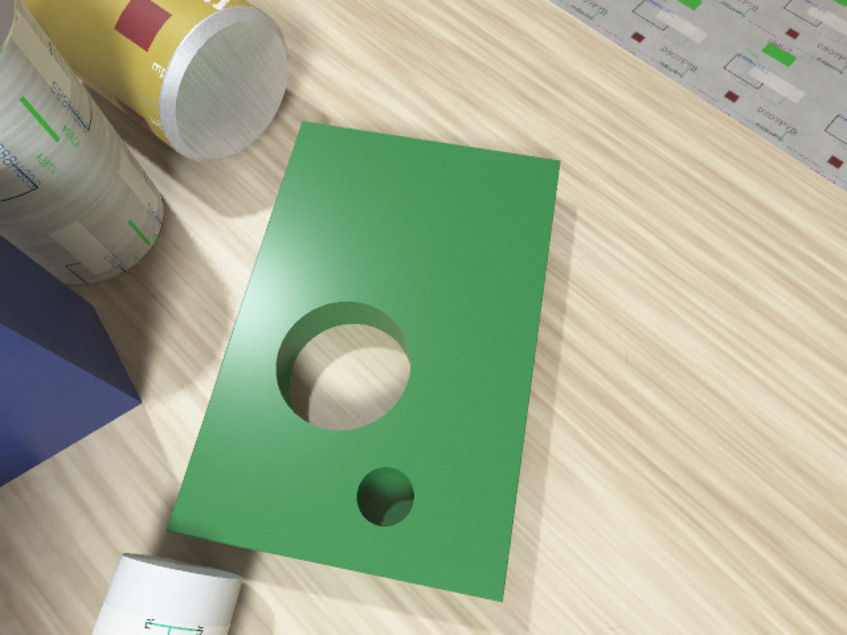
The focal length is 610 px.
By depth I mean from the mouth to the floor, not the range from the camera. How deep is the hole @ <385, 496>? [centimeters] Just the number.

2.0

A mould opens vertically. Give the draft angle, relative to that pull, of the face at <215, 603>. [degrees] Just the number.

30

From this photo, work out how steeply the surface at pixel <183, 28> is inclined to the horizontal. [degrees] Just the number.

9

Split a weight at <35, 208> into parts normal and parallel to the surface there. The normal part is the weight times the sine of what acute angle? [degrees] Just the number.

0

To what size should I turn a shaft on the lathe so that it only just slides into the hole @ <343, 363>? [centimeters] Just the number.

5.3

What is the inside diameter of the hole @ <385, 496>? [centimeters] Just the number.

2.1

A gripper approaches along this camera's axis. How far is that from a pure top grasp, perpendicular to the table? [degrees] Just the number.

22

